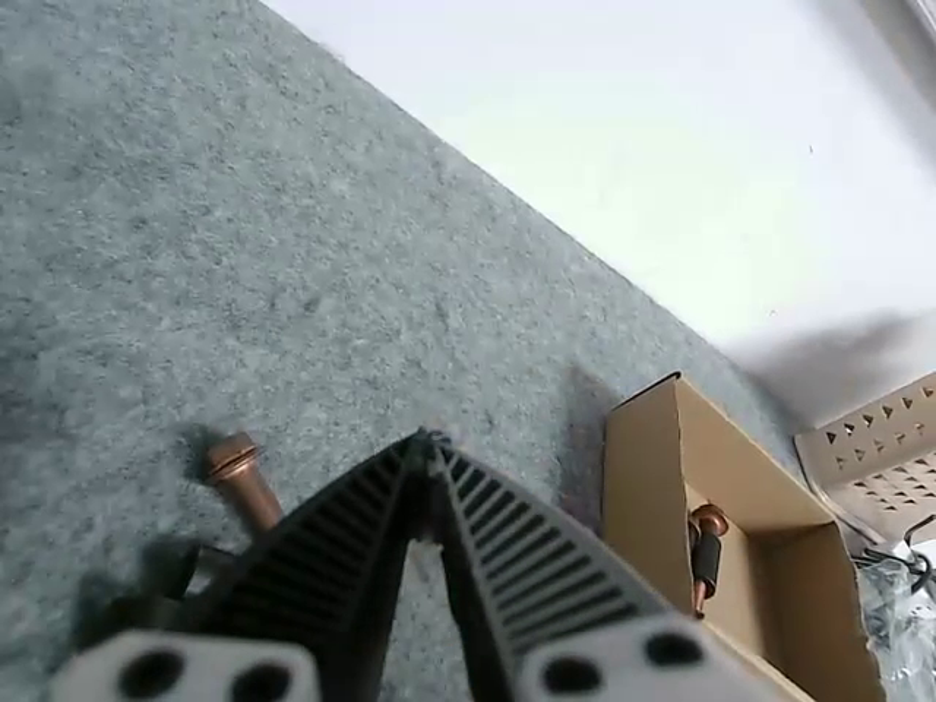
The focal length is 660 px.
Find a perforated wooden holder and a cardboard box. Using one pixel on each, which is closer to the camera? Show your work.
Perforated wooden holder: pixel (869, 459), depth ≈ 54.8 cm
Cardboard box: pixel (784, 606), depth ≈ 38.8 cm
Compare the depths: 38.8 < 54.8
Answer: cardboard box
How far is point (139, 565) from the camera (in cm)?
17.4
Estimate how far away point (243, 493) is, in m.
0.196
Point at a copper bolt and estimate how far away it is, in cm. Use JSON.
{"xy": [236, 476], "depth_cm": 19.4}
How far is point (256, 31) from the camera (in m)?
0.351
